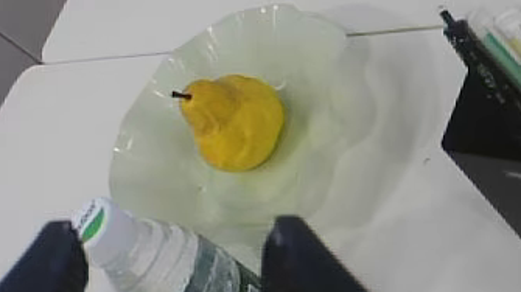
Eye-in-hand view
Would the gripper have to move left or right to meet the pear at (237, 121)? Reply in plain English. Right!
How much more forward travel do the fingers need to be level with the pear at (237, 121)? Round it. Reply in plain English. 39 cm ahead.
